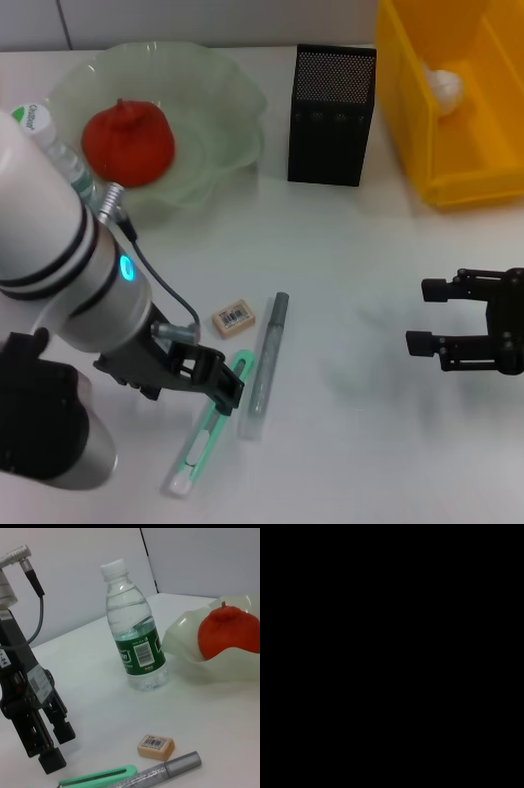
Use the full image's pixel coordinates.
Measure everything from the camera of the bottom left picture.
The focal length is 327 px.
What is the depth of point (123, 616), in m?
0.41
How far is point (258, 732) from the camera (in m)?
0.32
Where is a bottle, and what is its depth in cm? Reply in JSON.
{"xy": [137, 643], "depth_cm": 42.4}
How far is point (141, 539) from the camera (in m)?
0.89
